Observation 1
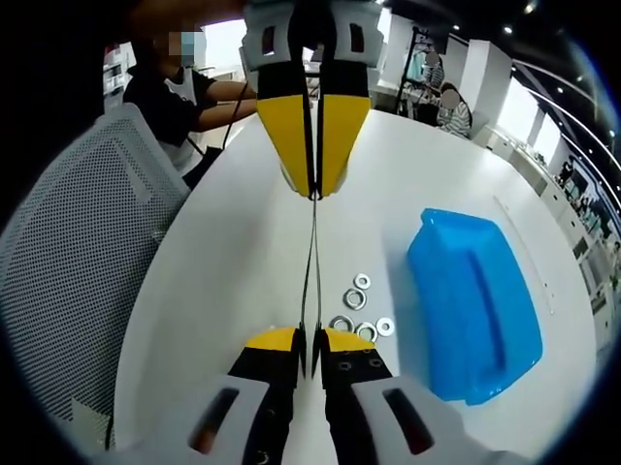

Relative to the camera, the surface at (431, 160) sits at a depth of 372 millimeters.
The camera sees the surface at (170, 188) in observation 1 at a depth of 211 millimeters.
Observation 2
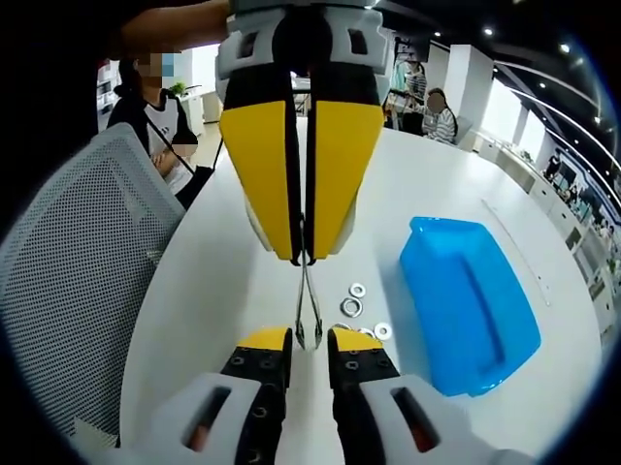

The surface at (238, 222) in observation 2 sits 233 millimeters from the camera.
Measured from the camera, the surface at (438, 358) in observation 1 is 115 millimeters away.
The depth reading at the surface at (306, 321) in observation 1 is 147 millimeters.
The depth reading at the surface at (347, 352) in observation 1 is 80 millimeters.
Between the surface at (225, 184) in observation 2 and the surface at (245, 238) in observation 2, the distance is 129 millimeters.
